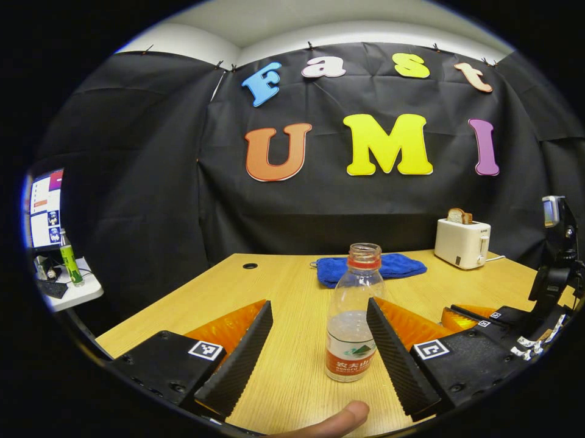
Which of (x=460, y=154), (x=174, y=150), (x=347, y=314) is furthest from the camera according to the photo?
(x=174, y=150)

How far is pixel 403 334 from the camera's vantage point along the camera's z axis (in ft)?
0.26

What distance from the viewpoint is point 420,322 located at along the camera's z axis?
0.09 m

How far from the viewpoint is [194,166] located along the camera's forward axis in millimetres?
778

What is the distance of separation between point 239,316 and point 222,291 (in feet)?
1.26

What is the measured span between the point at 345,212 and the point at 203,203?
2.028 ft

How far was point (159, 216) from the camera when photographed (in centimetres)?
64.2

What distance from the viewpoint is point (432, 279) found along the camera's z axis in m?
0.40

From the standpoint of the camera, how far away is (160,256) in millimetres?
638

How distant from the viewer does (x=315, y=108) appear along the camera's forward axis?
0.70 metres

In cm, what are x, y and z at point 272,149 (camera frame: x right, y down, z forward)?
(-9.0, -32.4, 75.5)

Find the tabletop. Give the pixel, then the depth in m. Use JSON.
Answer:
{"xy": [294, 292], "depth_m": 0.438}

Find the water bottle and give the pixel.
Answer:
(353, 322)

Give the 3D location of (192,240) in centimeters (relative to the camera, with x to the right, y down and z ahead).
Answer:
(-44.8, 10.5, 77.6)

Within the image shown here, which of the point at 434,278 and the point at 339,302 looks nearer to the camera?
the point at 339,302

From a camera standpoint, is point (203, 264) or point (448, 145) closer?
point (448, 145)

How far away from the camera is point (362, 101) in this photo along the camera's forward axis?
626 millimetres

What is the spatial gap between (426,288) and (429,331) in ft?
1.32

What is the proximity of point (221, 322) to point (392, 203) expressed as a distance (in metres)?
0.67
